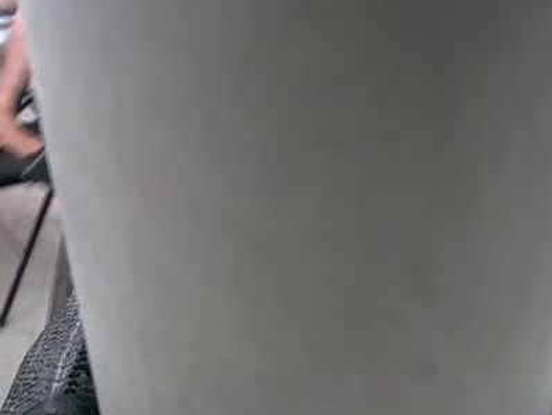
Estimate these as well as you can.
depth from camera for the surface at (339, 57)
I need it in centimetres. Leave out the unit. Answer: 4
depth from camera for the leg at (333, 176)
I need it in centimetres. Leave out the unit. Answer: 5
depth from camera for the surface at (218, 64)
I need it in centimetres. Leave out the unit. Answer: 4
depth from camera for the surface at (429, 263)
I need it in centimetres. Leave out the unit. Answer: 5
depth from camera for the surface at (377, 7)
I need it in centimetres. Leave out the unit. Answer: 4
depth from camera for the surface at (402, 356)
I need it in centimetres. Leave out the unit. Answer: 6
